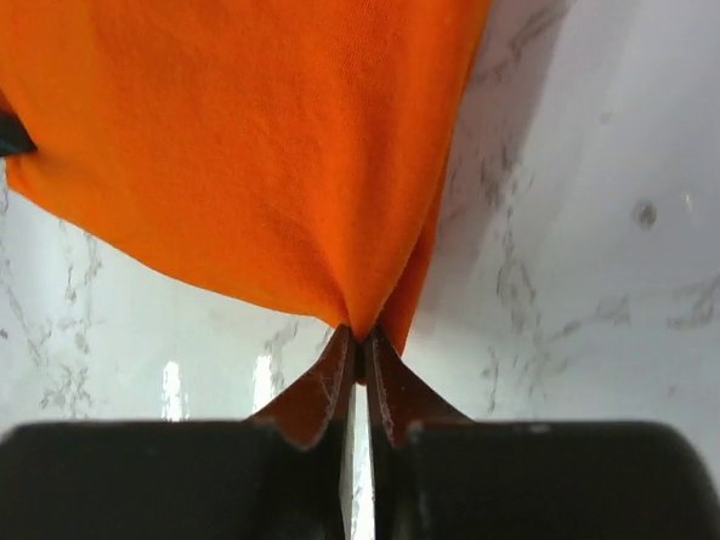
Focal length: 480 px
> Work out how far the surface at 704,310 is from the camera's viewpoint. Answer in inches. Number only.
4.7
> How long would a straight line from the surface at 704,310 to the surface at 610,404 be (inches)? Number only.
1.5
> I'm trying to figure out if the surface at 713,267 or the surface at 610,404 is closer to the camera. Which?
surface at 713,267
> Is it more than 3.1 in from the camera to the surface at 432,198? (Y/N)
Y.
> What's the depth to the surface at 682,472 (inches)? Number only.
1.2
> Range to the surface at 514,276 (inches)? Number only.
5.6
> Find the real distance, not the image one, between the surface at 319,43 and the surface at 682,472. Answer in inches. Number only.
5.3
